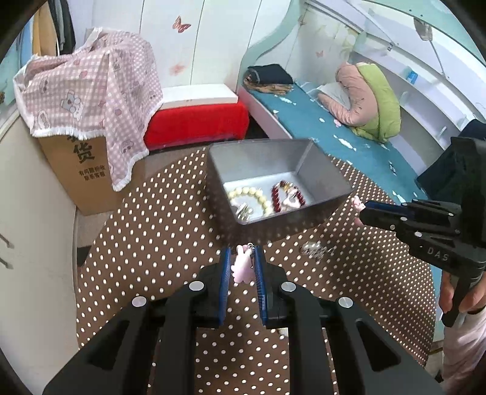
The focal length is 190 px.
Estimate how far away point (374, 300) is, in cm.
18.4
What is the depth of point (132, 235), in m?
0.182
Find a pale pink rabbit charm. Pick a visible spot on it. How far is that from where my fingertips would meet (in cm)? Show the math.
Where the fingertips would meet: at (243, 252), depth ≈ 13.1 cm
Pale pink rabbit charm: at (241, 269), depth ≈ 11.9 cm
Forward = object depth − fingertip depth = 11.9 − 13.1 = -1.2 cm
Right of the fingertips ≈ -0.1 cm
Down from the fingertips ≈ 0.8 cm
Total distance = √(forward² + right² + down²) = √((-1.2)² + (-0.1)² + 0.8²) = 1.4 cm
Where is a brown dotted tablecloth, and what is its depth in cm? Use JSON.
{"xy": [158, 231], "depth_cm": 19.3}
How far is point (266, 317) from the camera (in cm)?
6.2
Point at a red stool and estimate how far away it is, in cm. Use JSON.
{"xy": [197, 121], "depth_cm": 114.0}
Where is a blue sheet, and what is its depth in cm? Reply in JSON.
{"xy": [349, 140], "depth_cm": 106.4}
